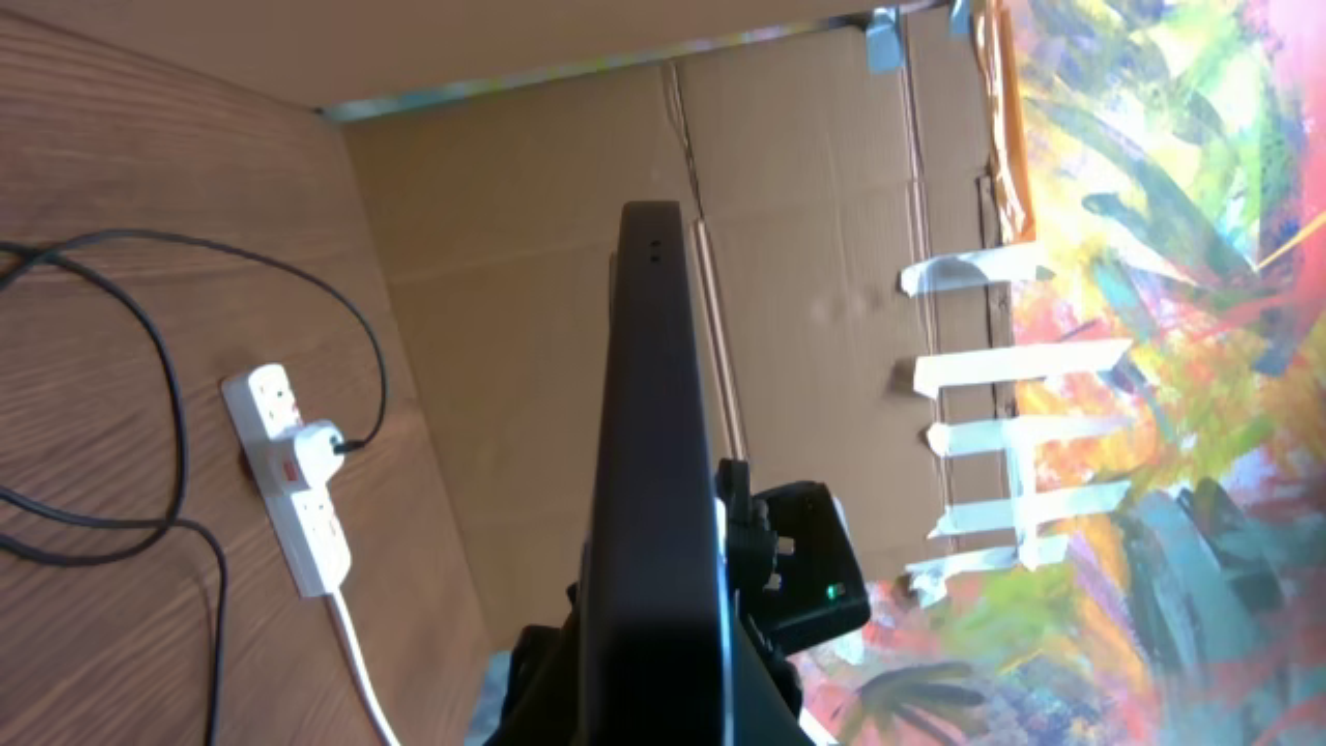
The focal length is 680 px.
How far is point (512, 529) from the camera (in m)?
1.010
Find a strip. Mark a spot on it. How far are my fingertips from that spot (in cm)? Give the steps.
Where the fingertips would meet: at (658, 612), depth ≈ 9.5 cm
Strip: at (1032, 361), depth ≈ 98.2 cm
Ahead = object depth - fingertip depth = 98.2 - 9.5 = 88.7 cm
Right of the fingertips ≈ 54.0 cm
Down from the fingertips ≈ -5.2 cm
Straight-line distance = √(ahead² + right² + down²) = √(88.7² + 54.0² + (-5.2)²) = 104.0 cm
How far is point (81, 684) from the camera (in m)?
0.370
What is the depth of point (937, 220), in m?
0.923
